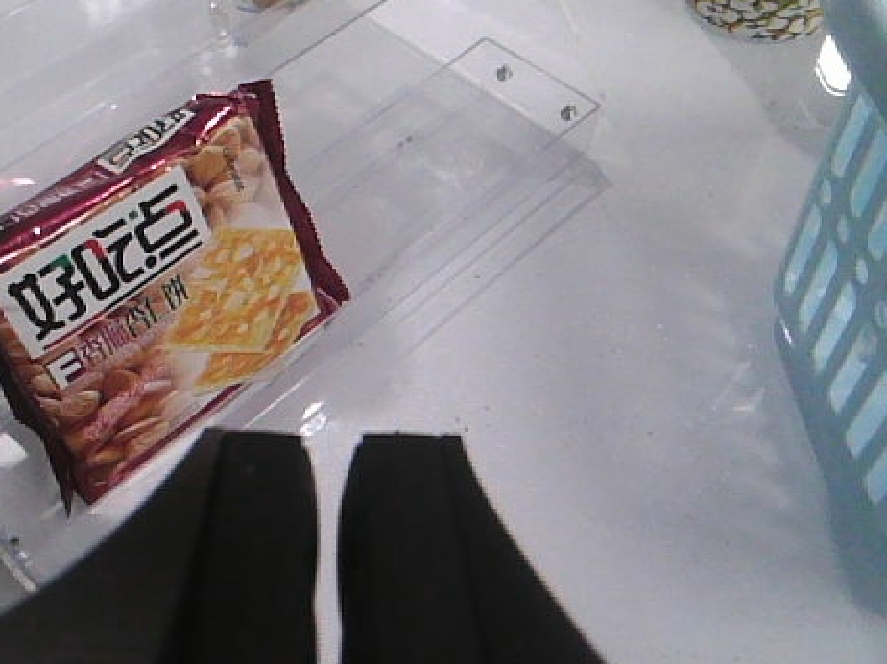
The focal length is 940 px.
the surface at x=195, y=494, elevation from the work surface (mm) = 281
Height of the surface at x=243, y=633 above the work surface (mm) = 291
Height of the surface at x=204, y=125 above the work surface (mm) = 128
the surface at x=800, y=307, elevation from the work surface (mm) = 34
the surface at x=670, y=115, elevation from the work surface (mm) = 0
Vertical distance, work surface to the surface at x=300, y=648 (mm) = 292
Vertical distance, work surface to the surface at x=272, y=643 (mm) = 292
